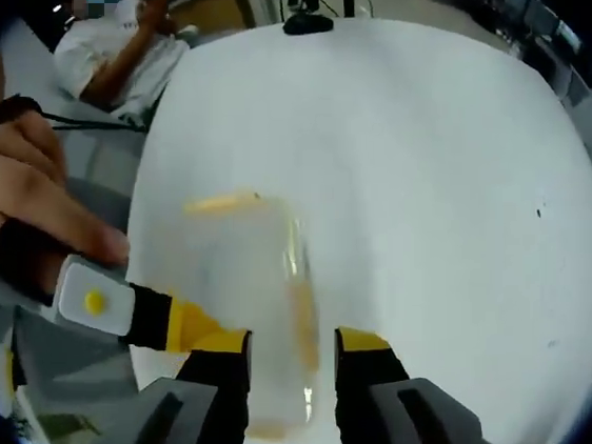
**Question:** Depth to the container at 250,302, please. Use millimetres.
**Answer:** around 203 millimetres

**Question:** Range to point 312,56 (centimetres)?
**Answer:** around 29.5 centimetres

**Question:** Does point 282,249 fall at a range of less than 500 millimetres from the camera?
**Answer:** yes

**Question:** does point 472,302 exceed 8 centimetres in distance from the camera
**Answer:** yes

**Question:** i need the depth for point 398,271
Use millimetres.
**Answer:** around 193 millimetres

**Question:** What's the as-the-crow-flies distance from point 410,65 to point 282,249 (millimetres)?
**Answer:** around 361 millimetres

